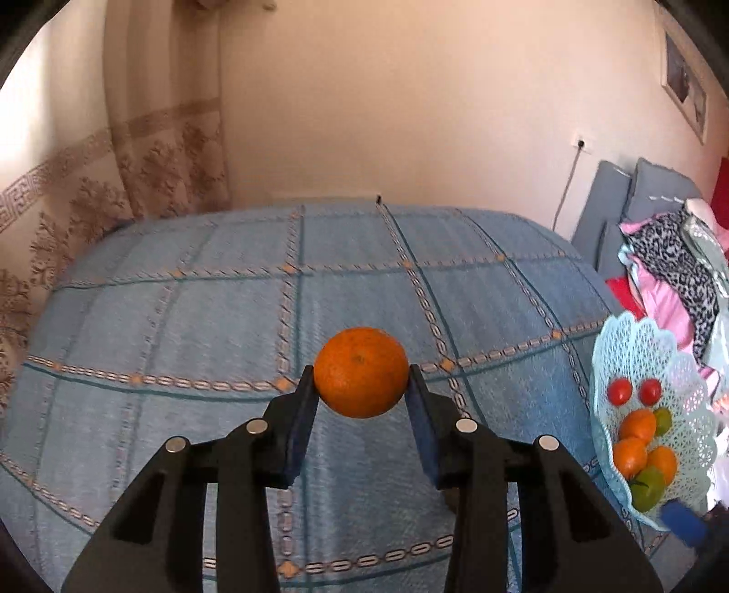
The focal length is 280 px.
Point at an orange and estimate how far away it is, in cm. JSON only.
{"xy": [360, 369], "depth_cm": 10.5}
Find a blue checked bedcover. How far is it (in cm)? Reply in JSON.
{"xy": [181, 324], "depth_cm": 21.3}
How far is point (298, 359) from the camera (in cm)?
20.6
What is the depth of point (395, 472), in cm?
15.2
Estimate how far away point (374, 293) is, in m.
0.264
